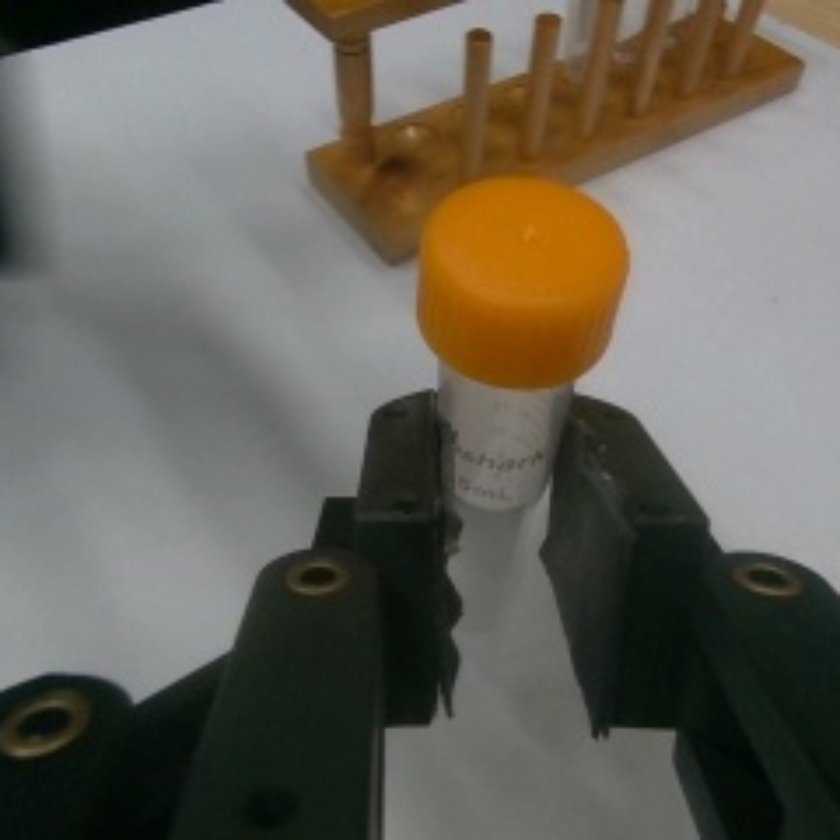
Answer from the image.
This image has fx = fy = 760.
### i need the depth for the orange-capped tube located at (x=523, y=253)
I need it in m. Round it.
0.06 metres.

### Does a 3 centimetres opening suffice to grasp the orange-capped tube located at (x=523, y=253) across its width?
Yep.

